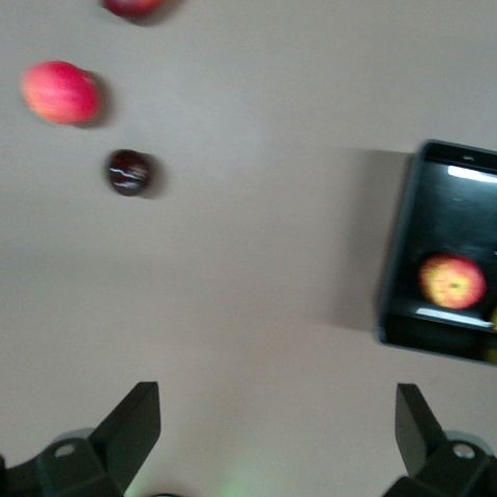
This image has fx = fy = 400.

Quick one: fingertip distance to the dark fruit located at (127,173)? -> 438 millimetres
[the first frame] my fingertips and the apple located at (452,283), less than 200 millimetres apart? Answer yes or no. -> no
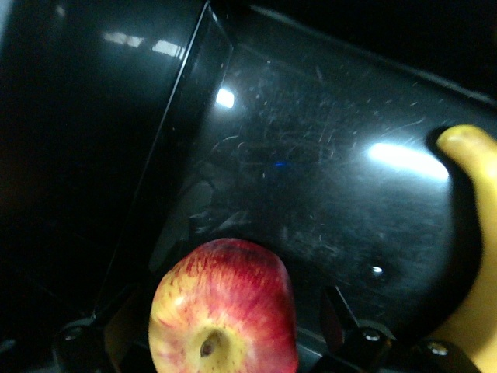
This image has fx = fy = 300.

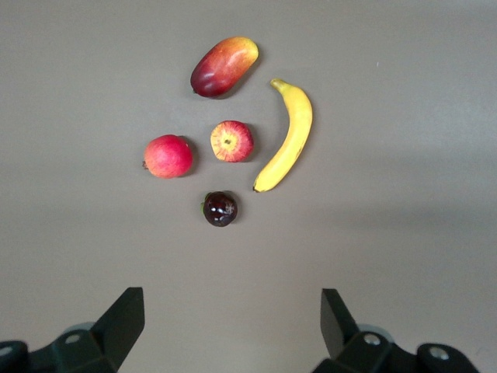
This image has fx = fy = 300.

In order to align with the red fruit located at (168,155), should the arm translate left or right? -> left
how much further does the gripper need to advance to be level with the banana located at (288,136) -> 338 millimetres
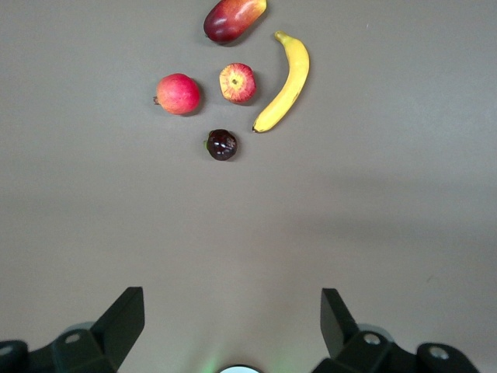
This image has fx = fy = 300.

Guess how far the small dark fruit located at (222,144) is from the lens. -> 575 millimetres
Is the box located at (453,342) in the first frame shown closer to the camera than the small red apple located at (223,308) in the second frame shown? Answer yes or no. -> no
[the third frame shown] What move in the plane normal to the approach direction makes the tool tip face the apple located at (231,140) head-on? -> left 20 millimetres; up 113 millimetres
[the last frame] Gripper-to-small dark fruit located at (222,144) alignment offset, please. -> left 45 millimetres; up 113 millimetres
